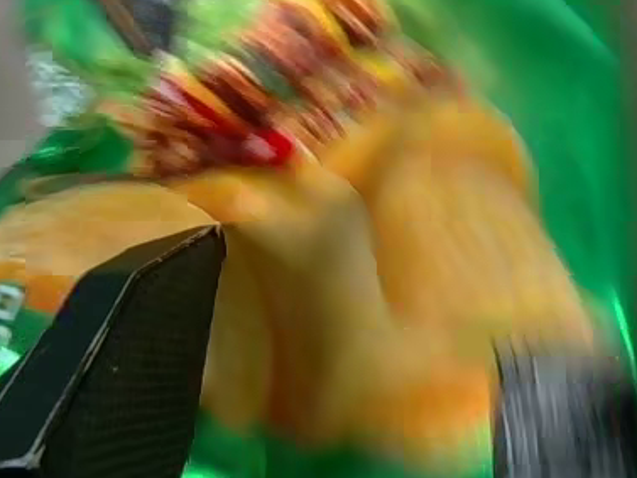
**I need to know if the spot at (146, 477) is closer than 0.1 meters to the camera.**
Yep

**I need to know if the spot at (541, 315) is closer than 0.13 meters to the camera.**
Yep

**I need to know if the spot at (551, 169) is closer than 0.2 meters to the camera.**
Yep

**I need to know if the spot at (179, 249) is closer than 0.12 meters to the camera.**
Yep

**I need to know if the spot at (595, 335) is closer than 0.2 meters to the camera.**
Yep

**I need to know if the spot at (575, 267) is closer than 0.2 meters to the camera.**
Yep

